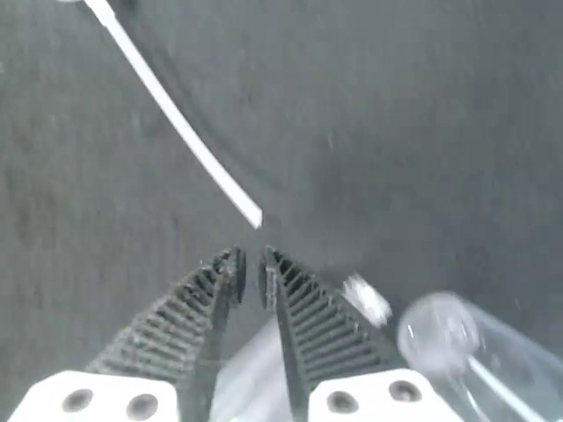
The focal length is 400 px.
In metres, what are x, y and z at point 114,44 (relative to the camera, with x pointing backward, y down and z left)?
(-0.166, -0.070, 0.072)

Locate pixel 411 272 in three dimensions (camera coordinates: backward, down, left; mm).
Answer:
(-189, 29, -58)

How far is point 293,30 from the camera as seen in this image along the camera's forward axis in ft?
0.56

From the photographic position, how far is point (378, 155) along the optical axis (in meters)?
0.18

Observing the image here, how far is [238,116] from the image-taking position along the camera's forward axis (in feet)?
0.57

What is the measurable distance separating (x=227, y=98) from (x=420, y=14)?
0.09m

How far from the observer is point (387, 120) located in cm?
18.0

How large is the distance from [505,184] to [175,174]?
153 mm

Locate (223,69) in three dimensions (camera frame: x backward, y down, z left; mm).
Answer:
(-170, -61, 28)

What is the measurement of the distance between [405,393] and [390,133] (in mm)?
127

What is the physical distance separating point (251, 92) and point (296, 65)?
2.3cm

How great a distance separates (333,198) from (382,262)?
0.126ft

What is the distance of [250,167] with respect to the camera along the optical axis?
0.18 metres

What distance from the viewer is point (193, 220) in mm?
177

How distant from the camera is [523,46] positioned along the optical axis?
0.18 meters

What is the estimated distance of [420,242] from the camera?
18.8cm

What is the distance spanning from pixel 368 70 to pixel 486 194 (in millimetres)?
81

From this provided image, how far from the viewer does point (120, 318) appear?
179mm
